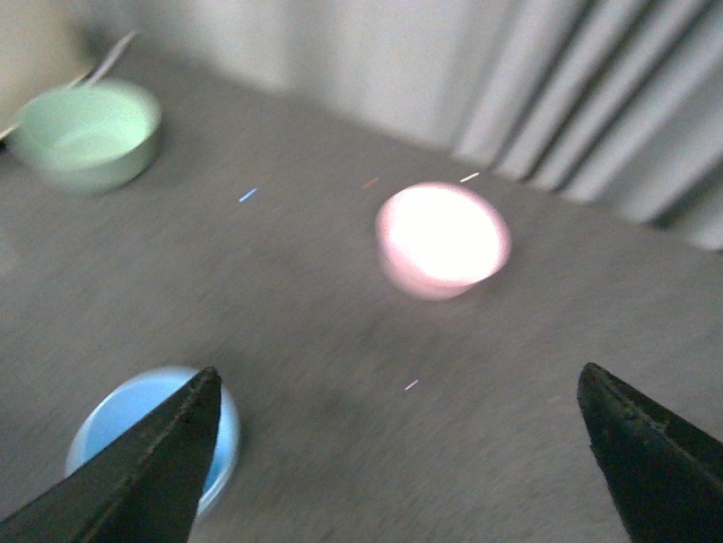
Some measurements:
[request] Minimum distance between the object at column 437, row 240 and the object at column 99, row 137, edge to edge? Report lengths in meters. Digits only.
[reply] 0.238
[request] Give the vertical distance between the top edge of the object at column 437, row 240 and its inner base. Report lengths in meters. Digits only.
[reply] 0.045
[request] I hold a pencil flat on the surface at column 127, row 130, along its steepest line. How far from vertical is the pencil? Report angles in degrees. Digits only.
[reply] 37
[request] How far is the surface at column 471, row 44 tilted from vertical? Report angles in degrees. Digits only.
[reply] 3
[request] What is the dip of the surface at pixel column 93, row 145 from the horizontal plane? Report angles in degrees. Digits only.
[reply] 9
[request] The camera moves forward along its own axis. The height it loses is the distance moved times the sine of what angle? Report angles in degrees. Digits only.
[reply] 52
